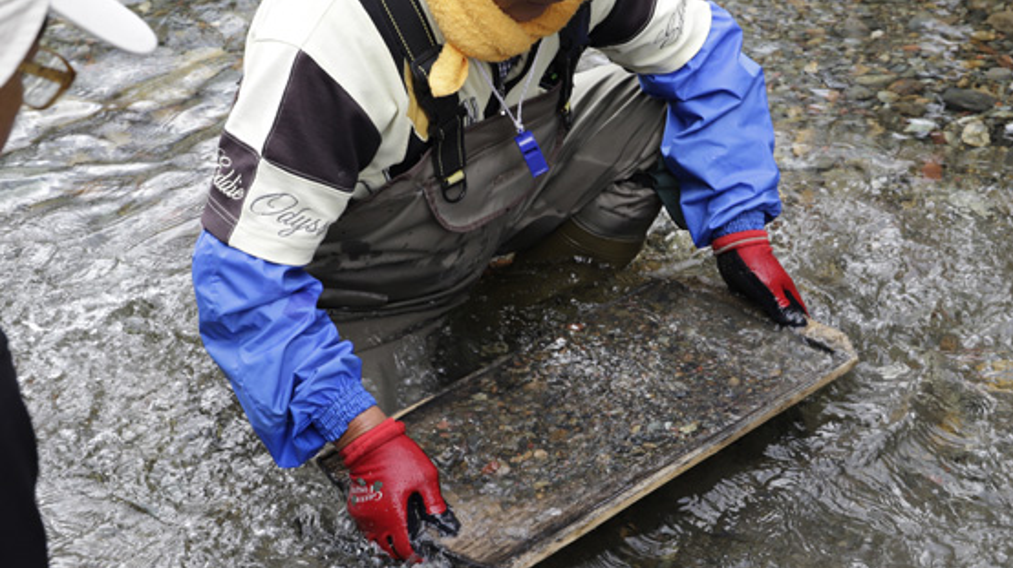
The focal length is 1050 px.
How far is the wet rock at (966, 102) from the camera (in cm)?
409.0
